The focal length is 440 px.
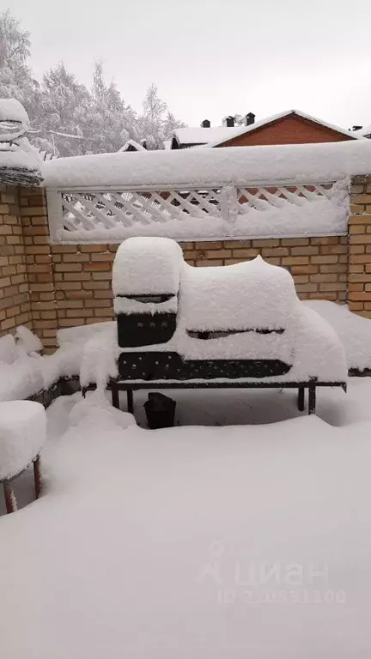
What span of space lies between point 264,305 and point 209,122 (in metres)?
34.2

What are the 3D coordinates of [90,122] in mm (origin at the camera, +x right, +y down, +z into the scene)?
(-7557, -16516, 35000)

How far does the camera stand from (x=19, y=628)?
5.16ft

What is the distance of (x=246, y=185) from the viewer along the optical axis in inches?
161

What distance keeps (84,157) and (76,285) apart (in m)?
1.19

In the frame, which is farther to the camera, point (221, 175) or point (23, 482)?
point (221, 175)

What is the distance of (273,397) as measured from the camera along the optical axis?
3.93 meters

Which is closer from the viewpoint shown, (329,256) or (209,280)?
(209,280)

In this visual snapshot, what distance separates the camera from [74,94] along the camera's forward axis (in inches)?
1355

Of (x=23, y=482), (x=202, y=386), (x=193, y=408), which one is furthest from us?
(x=193, y=408)

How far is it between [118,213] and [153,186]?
41 centimetres

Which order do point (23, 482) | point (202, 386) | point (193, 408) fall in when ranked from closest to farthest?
point (23, 482), point (202, 386), point (193, 408)

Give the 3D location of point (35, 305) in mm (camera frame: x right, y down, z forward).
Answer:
(-1468, -231, 4305)

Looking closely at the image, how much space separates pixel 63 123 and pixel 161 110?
40.0 ft

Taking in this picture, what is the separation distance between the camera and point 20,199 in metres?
4.11

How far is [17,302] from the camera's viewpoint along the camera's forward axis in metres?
4.03

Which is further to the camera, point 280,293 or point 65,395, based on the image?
point 65,395

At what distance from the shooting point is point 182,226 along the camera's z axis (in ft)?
13.7

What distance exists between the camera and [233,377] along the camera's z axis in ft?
10.4

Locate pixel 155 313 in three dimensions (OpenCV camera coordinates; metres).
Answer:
(-0.21, -0.11, 3.09)

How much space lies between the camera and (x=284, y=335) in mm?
3121

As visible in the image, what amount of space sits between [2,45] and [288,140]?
63.4 feet

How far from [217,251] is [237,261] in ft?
0.69
